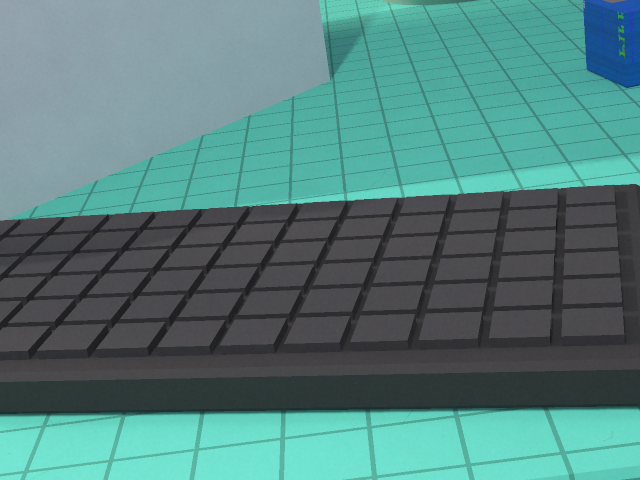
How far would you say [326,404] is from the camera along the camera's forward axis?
0.31 m

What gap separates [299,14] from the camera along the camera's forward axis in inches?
24.75

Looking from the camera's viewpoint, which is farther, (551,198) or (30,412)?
(551,198)

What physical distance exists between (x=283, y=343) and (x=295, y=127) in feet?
0.88

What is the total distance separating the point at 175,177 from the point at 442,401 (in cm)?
25.6

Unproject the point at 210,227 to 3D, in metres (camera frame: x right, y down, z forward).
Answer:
(-0.040, -0.005, 0.412)

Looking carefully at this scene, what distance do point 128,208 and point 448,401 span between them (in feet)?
0.77

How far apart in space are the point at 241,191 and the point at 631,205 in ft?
0.59

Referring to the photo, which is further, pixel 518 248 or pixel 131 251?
pixel 131 251

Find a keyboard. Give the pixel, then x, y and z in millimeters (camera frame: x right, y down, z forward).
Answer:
[327, 305], at (2, 19, 337)

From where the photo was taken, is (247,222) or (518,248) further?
(247,222)

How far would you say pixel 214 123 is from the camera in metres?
0.59

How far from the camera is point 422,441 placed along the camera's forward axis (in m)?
0.29

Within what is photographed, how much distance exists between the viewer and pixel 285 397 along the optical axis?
313mm

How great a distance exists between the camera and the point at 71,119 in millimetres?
525

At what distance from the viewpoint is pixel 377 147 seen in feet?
1.73

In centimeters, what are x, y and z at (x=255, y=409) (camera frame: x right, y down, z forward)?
(-1.8, 4.7, 31.8)

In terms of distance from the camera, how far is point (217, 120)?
59.4 centimetres
